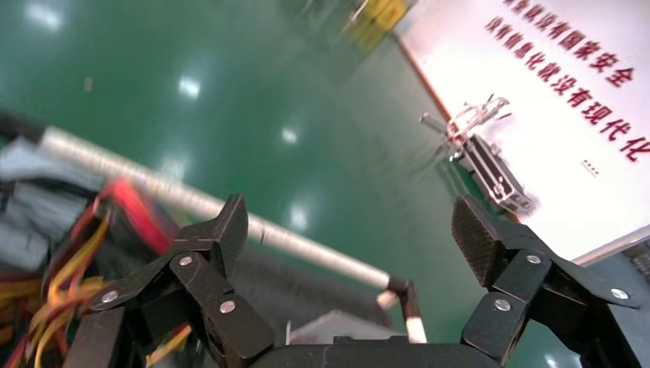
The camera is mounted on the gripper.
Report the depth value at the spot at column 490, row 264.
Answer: 0.117 m
